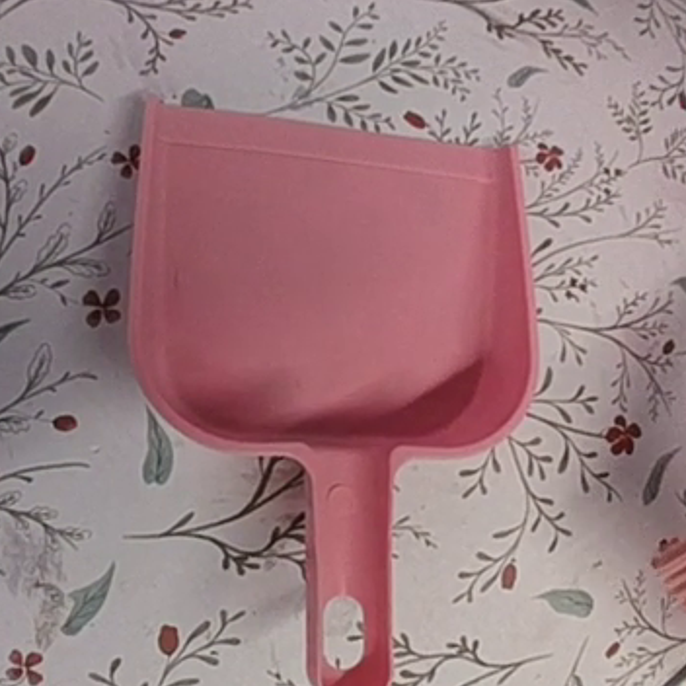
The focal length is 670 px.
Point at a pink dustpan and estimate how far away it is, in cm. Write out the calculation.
Location: (332, 285)
Edge pixels: (149, 397), (510, 429)
Apparent size = √((510 - 149)² + (429 - 397)²) = 362 px
True size ≈ 11.7 cm
Depth = focal length · true size / apparent size = 670 · 11.7 / 362 = 21.7 cm
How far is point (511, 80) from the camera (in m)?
0.256
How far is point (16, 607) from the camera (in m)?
0.214
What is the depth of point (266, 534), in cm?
23.0
